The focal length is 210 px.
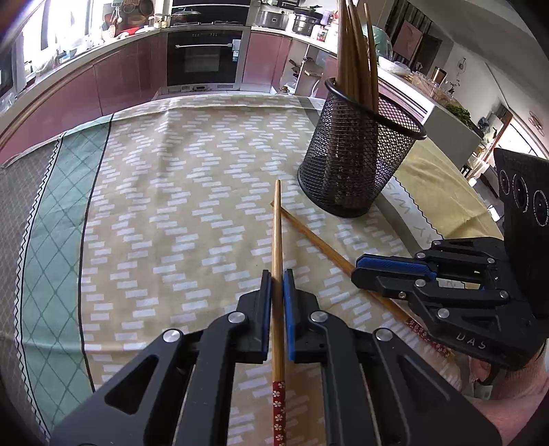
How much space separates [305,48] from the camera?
4.147 feet

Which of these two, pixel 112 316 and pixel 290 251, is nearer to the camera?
pixel 112 316

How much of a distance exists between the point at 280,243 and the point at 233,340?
7.7cm

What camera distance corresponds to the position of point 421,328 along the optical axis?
0.416ft

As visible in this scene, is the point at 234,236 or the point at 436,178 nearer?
the point at 234,236

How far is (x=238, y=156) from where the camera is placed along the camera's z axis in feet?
0.651

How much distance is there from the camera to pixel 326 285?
0.139 metres

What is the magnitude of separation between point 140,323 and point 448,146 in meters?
1.069

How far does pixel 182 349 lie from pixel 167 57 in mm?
2380

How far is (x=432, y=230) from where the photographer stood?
0.650 feet

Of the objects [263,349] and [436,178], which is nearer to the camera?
[263,349]

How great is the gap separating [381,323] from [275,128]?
0.773 feet

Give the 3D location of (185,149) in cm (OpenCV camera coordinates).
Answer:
(-9.1, -7.3, 19.1)

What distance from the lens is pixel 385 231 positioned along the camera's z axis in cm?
18.1

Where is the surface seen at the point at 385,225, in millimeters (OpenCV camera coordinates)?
(107, 3, 186)

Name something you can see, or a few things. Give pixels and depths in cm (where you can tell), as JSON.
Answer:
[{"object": "patterned tablecloth", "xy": [172, 222], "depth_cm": 14.2}, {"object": "oven", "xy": [202, 57], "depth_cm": 154.6}, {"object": "black mesh holder", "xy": [356, 155]}, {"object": "green band", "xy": [51, 222]}]

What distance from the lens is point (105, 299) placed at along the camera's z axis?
0.097 metres

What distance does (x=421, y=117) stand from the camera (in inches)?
21.47
